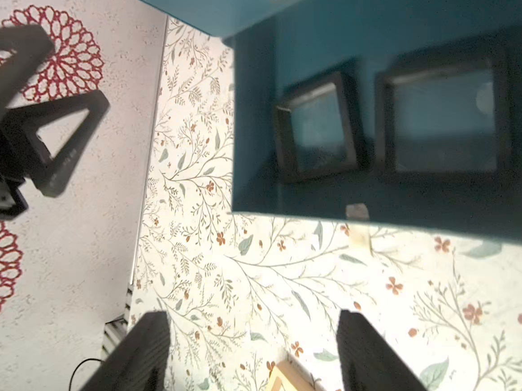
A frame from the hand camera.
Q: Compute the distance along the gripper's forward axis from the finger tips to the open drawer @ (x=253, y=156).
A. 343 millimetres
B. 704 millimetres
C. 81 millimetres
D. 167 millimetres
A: D
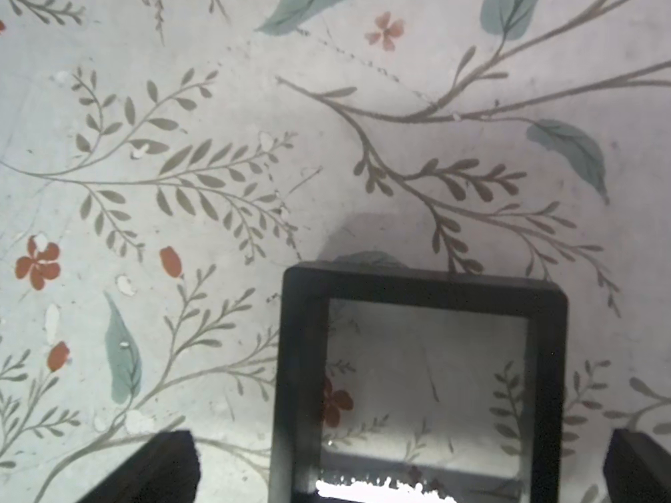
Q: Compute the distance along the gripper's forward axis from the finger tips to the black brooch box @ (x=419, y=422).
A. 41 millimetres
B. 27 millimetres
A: B
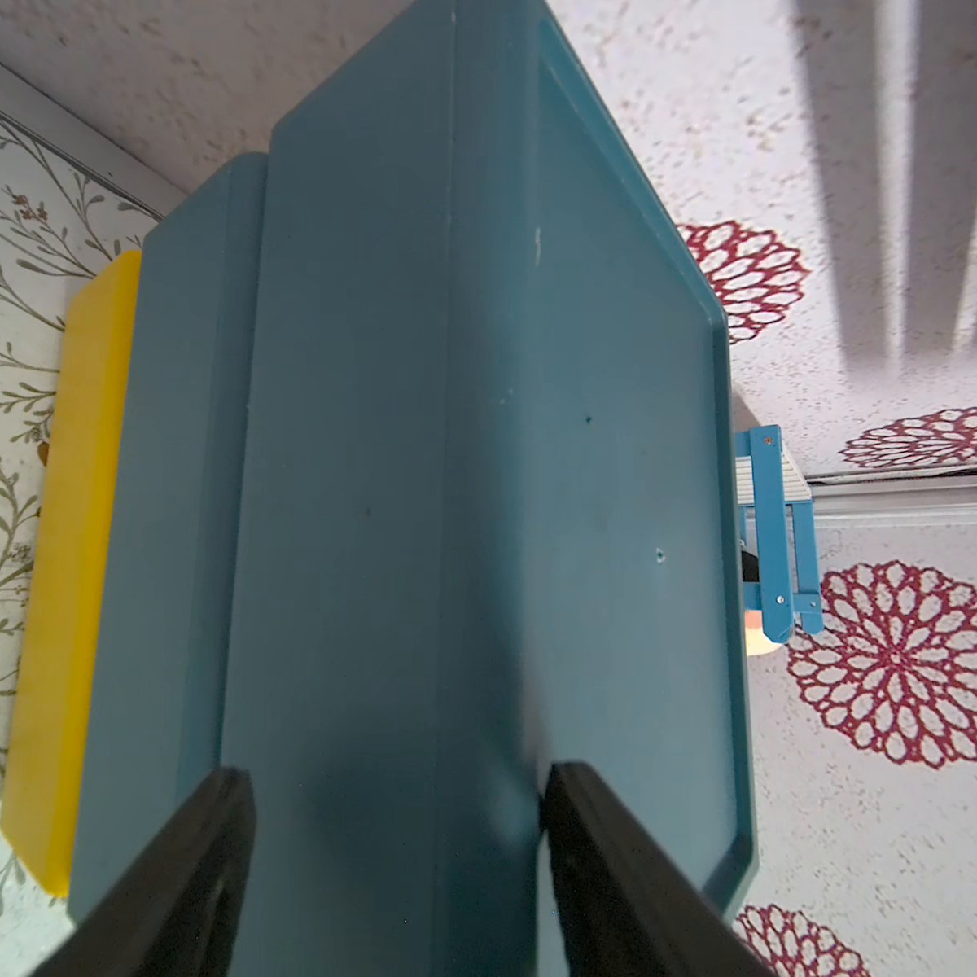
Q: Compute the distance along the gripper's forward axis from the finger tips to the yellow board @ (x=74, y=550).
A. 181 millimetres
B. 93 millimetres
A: B
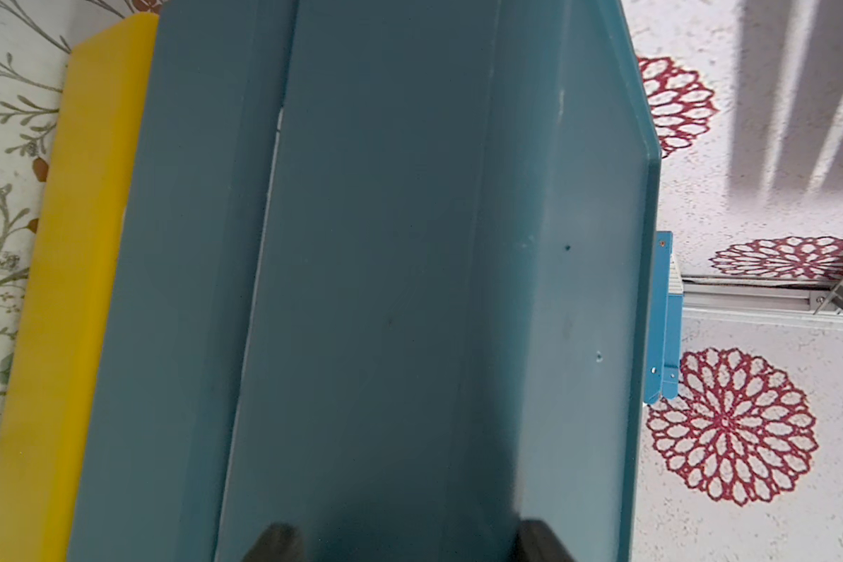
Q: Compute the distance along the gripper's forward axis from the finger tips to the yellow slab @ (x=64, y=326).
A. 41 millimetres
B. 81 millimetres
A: B
